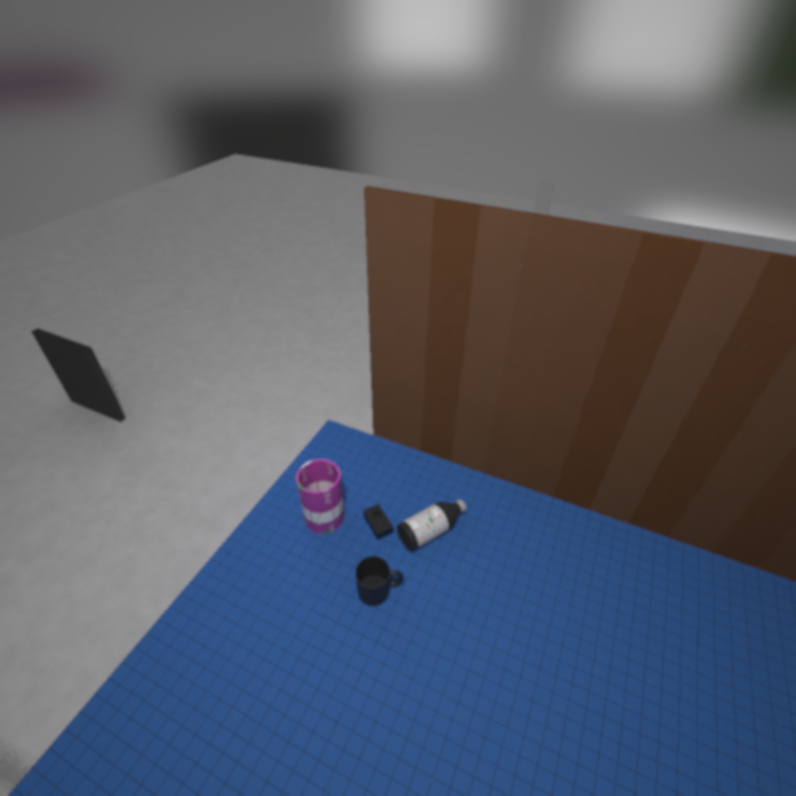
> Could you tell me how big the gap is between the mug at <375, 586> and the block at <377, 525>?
About 8.8 centimetres
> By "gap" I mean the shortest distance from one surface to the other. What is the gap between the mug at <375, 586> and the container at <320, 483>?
About 14.2 centimetres
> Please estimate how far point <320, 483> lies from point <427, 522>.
About 27.3 centimetres
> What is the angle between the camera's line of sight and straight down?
About 49°
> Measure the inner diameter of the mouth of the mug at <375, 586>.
About 6.8 centimetres
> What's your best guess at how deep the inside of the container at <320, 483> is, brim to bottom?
About 15.3 centimetres
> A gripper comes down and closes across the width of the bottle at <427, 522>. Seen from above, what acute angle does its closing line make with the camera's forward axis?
About 33°
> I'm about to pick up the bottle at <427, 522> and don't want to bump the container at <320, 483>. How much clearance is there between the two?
About 13.5 centimetres
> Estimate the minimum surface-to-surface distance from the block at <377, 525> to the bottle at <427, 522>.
About 1.2 centimetres
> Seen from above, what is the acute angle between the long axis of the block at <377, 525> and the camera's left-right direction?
About 61°
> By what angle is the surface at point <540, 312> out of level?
About 90°
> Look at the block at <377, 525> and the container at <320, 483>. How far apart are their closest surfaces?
About 4.6 centimetres
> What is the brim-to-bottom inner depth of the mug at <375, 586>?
About 7.4 centimetres
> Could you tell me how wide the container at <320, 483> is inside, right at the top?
About 8.8 centimetres
